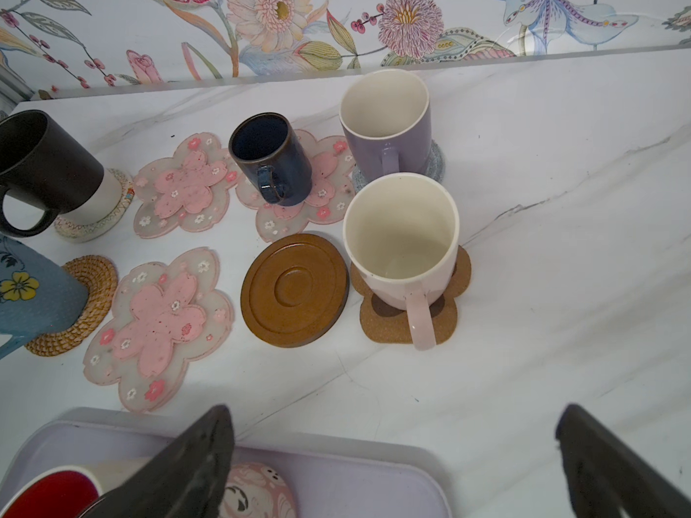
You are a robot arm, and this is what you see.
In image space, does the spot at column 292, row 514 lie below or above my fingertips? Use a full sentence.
The spot at column 292, row 514 appears below the fingertips in the picture.
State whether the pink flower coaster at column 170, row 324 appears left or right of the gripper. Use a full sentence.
Aligning the TCP with the pink flower coaster at column 170, row 324 requires a shift to the left.
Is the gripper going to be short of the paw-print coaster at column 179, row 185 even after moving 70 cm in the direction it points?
No
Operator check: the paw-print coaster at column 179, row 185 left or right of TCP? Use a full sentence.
Aligning the TCP with the paw-print coaster at column 179, row 185 requires a shift to the left.
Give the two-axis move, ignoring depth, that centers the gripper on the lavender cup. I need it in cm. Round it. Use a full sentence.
To center the lavender cup on the tool axis, the gripper moves 0 cm left and 5 cm up.
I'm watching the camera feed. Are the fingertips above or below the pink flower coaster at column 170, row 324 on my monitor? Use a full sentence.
The fingertips appear below the pink flower coaster at column 170, row 324 in the shot.
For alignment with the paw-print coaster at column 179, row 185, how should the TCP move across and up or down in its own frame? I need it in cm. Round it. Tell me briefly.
The gripper should go 27 cm left and 5 cm down.
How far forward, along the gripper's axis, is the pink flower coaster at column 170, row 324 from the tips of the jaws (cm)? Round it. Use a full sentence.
Counting only the direction the gripper points, the pink flower coaster at column 170, row 324 is ahead of the jaw tips by 20 cm.
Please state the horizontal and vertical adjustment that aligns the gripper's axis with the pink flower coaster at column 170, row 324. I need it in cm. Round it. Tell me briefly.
Move the gripper 22 cm left and 14 cm down.
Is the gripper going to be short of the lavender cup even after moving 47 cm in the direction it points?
No
